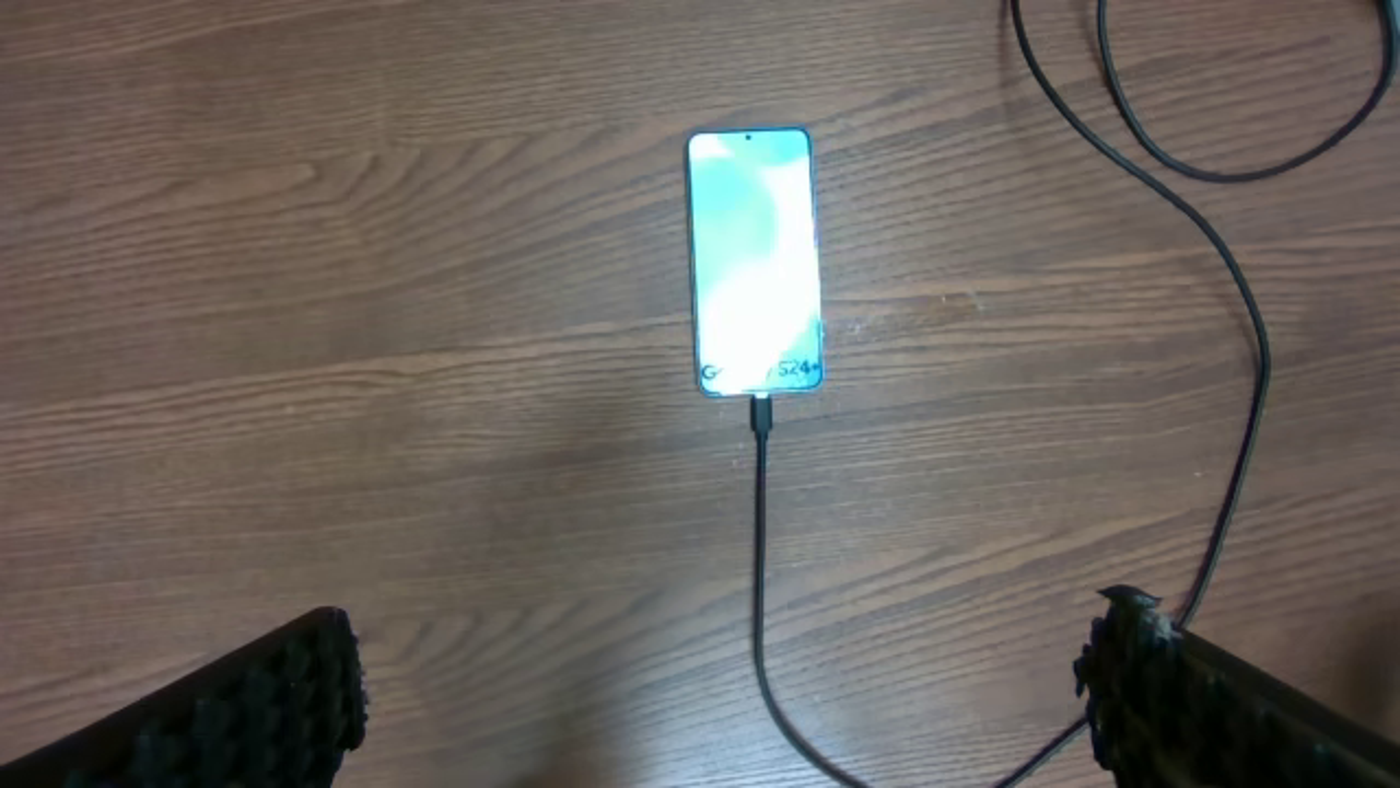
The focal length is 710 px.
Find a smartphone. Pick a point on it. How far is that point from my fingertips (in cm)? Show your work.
Where the fingertips would meet: at (694, 647), depth ≈ 9.5 cm
Smartphone: at (751, 182), depth ≈ 42.3 cm
Ahead = object depth − fingertip depth = 42.3 − 9.5 = 32.8 cm
Right of the fingertips ≈ 3.0 cm
Down from the fingertips ≈ -16.0 cm
Distance = √(ahead² + right² + down²) = √(32.8² + 3.0² + (-16.0)²) = 36.6 cm
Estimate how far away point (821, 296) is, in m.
0.43
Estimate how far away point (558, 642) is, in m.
0.43
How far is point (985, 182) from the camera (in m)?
0.44
